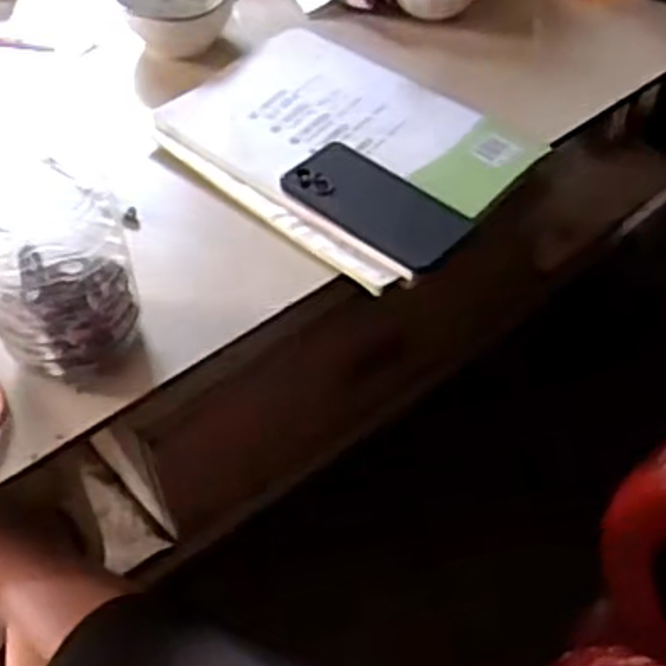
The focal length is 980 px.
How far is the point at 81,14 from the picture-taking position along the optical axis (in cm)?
102.0

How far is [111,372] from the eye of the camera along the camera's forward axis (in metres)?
0.722

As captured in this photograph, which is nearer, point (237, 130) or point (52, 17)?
point (237, 130)

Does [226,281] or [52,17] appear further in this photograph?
[52,17]

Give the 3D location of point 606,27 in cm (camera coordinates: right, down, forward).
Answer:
(27.2, -30.2, 98.1)

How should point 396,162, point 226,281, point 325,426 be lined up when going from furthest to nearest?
1. point 325,426
2. point 396,162
3. point 226,281

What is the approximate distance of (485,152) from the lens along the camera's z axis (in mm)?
855

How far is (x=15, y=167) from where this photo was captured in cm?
87.8

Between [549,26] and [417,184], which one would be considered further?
[549,26]

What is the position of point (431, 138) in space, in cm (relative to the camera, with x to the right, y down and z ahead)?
(8.6, -16.9, 86.3)

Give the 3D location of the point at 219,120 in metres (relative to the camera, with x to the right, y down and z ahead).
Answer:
(-0.100, -0.189, 0.890)

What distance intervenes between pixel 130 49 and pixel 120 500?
45.8 cm

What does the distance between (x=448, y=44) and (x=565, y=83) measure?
127mm

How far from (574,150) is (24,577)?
93.3 cm

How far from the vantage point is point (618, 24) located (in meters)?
0.981

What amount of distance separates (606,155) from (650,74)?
0.435 meters

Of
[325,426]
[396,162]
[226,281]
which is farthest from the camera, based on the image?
[325,426]

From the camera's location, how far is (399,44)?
97.8 cm

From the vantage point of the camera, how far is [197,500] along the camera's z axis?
0.966 meters

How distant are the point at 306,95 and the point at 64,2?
0.989ft

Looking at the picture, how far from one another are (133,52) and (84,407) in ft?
1.418

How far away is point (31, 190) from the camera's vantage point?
33.39 inches

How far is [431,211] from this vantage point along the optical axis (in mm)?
797
